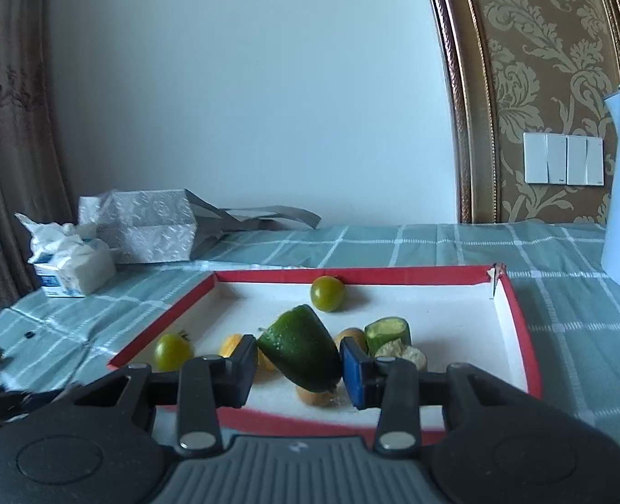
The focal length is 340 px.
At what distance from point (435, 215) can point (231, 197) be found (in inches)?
18.72

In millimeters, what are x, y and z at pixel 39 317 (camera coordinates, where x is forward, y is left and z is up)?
(406, 427, -101)

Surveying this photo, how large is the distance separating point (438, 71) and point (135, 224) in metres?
0.618

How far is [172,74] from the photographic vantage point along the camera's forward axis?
73.8 centimetres

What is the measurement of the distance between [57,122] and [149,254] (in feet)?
2.959

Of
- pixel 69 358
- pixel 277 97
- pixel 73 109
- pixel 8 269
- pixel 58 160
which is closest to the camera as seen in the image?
pixel 69 358

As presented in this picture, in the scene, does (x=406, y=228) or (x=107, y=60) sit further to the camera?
(x=107, y=60)

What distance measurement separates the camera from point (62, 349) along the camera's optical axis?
31.9 cm

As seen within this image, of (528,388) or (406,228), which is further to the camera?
(406,228)

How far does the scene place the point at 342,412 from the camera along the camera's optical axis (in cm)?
21.0

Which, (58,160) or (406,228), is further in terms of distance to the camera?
(58,160)

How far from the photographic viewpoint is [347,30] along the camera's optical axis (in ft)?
1.881

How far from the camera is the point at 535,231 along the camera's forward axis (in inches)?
17.15

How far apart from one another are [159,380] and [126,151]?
0.994 metres

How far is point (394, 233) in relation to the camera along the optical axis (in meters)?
0.515

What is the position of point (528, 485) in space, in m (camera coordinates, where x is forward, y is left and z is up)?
(0.038, -0.037, -0.038)

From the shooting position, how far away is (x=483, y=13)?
0.421 meters

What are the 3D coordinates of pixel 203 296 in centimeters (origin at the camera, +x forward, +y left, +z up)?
(36.9, 11.9, -4.9)

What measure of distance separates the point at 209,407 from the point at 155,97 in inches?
36.53

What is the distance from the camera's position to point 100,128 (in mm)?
875

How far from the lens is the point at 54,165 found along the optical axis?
94.4 centimetres

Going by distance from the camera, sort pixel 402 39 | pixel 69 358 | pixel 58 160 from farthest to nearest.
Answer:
pixel 58 160 > pixel 402 39 > pixel 69 358

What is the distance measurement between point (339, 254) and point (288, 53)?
461mm
